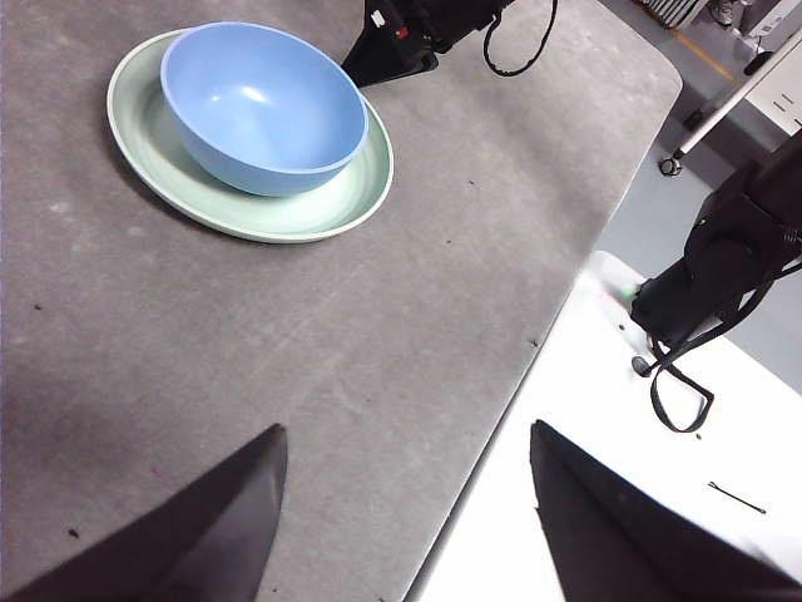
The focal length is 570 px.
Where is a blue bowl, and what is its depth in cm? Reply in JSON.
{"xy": [271, 116], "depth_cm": 44.8}
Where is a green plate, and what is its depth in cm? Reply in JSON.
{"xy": [330, 210], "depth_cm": 42.7}
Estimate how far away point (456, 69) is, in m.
0.60
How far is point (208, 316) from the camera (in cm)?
34.9
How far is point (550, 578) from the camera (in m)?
0.35
